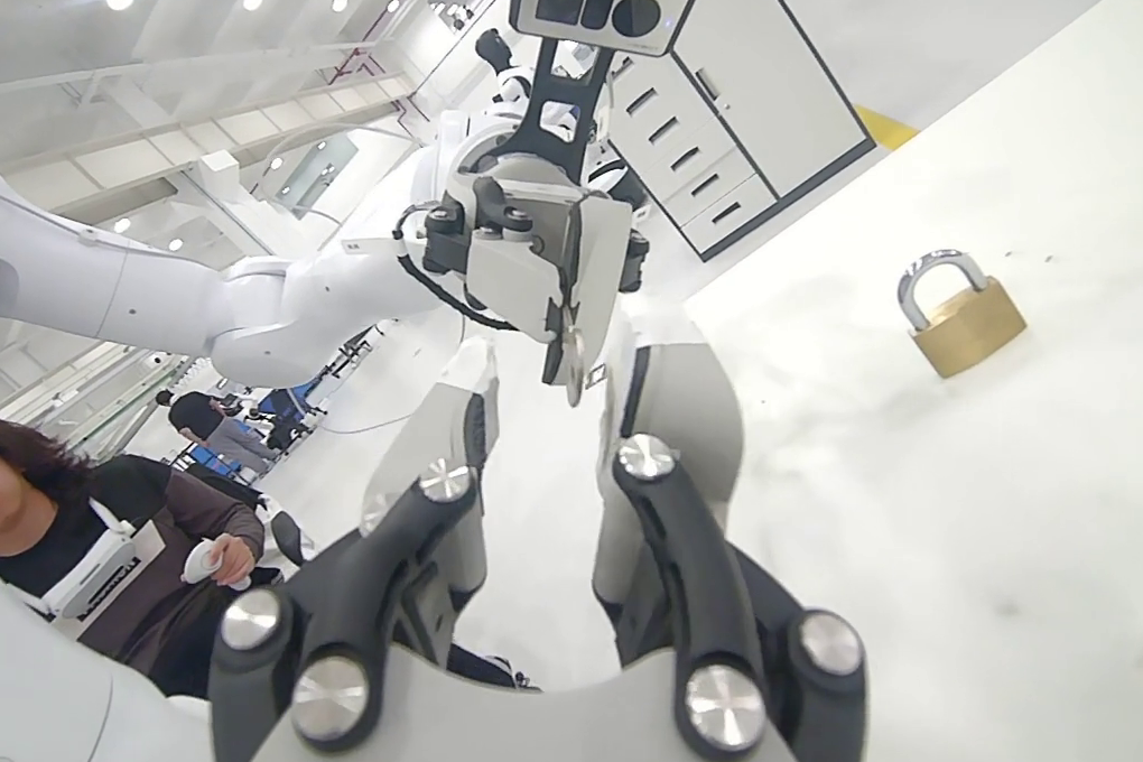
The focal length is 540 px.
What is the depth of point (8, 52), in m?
3.181
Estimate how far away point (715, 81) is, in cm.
207.2
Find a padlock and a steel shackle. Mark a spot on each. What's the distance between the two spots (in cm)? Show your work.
Padlock: at (965, 328), depth ≈ 25.9 cm
Steel shackle: at (960, 259), depth ≈ 25.4 cm
Offset across the image ≈ 3.5 cm
Depth offset = 25.9 - 25.4 = 0.5 cm
Distance = sqrt(offset across the image^2 + depth offset^2) = sqrt(3.5^2 + 0.5^2) = 3.5 cm
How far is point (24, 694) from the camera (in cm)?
28.2
